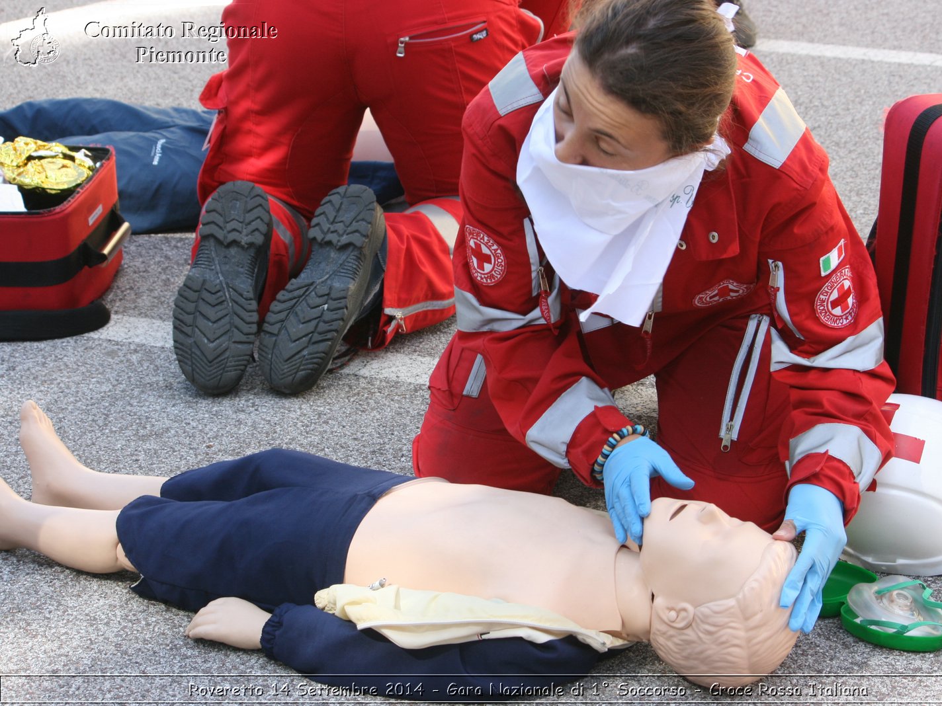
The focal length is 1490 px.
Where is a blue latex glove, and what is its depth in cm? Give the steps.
Position in the image: (814, 550)
Endpoints: (802, 631), (817, 485)
Size in pixels = sqrt((817 - 802)^2 + (631 - 485)^2) = 147 px
Real size ≈ 15.9 cm
Distance from the camera = focal length * real size / size in pixels = 1490 * 15.9 / 147 = 161.2 cm
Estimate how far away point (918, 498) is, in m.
1.826
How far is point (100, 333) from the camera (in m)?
2.376
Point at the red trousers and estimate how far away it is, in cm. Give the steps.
Position in the image: (682, 423)
Endpoints: (425, 423), (786, 416)
Size in pixels = sqrt((786 - 425)^2 + (423 - 416)^2) = 361 px
Real size ≈ 47.5 cm
Distance from the camera = focal length * real size / size in pixels = 1490 * 47.5 / 361 = 196.1 cm
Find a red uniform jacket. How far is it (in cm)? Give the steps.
Position in the image: (702, 287)
Endpoints: (460, 229), (880, 347)
Size in pixels = sqrt((880 - 460)^2 + (347 - 229)^2) = 436 px
Real size ≈ 50.7 cm
Distance from the camera = focal length * real size / size in pixels = 1490 * 50.7 / 436 = 173.3 cm
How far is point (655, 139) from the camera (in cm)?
154.7
